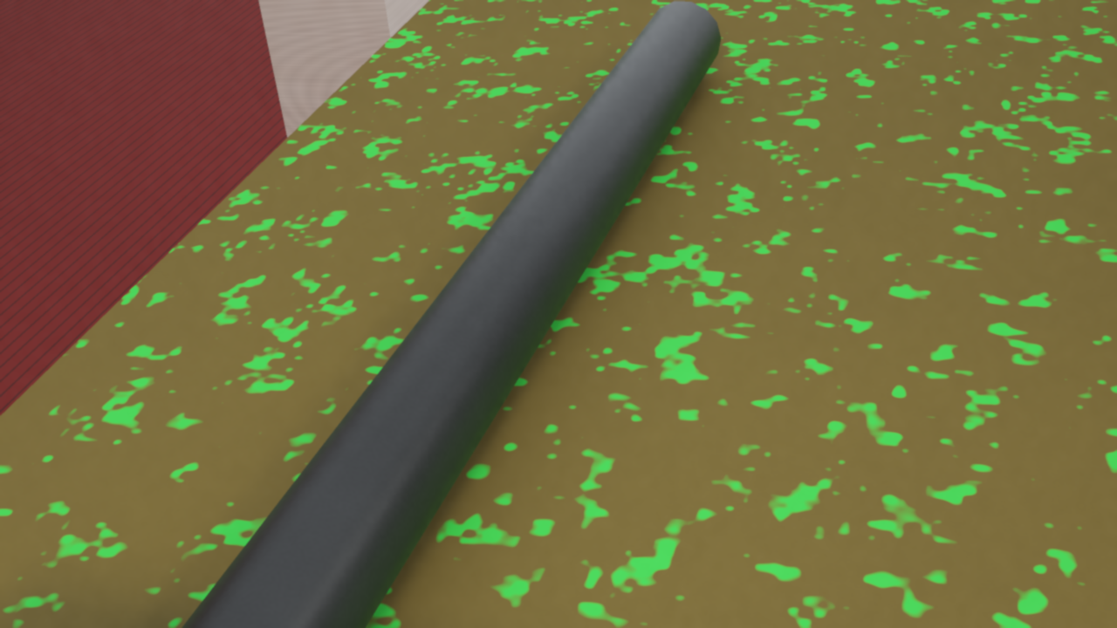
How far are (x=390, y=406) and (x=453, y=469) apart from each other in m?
0.017

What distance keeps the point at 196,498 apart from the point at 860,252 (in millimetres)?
170

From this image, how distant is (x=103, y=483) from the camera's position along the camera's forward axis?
274mm

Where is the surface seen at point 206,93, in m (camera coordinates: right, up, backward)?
(-0.786, 0.492, -2.927)

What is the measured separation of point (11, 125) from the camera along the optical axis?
2.865 m

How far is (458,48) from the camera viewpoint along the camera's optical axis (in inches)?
18.92

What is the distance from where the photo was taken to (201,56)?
10.318 feet

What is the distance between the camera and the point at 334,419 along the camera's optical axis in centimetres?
28.7

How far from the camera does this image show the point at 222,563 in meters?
0.249

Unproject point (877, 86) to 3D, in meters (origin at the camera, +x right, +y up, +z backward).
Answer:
(0.101, 0.072, -0.417)

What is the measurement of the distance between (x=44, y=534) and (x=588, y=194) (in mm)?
145

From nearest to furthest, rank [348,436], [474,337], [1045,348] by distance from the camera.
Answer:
[348,436] < [474,337] < [1045,348]

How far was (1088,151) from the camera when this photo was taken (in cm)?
36.6

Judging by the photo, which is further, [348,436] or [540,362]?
[540,362]

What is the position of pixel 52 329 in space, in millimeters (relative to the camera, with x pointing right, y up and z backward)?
(-806, -24, -2090)

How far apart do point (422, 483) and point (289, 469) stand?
0.048 m

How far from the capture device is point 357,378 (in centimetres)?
30.0

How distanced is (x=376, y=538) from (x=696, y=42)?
0.234 meters

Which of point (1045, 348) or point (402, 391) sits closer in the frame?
point (402, 391)

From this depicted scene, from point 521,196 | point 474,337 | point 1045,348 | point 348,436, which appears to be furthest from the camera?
point 521,196

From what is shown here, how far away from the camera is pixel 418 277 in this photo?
337 mm

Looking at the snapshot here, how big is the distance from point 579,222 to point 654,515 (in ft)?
0.287
